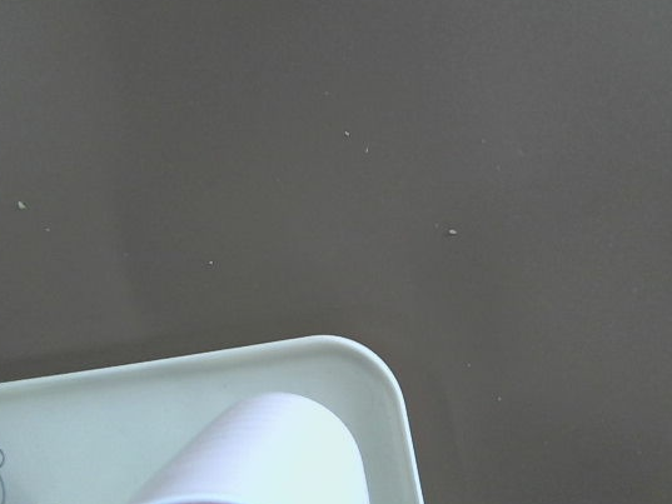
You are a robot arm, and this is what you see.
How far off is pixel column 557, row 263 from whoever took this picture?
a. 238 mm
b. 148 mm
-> a
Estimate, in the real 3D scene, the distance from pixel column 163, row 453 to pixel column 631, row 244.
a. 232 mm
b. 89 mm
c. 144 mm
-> a
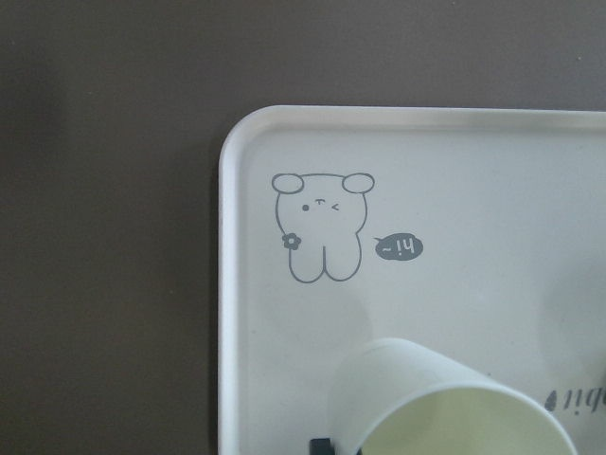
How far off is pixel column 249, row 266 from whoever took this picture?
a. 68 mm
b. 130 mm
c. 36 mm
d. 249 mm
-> d
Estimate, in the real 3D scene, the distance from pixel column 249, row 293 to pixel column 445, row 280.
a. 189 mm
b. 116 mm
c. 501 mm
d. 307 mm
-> b
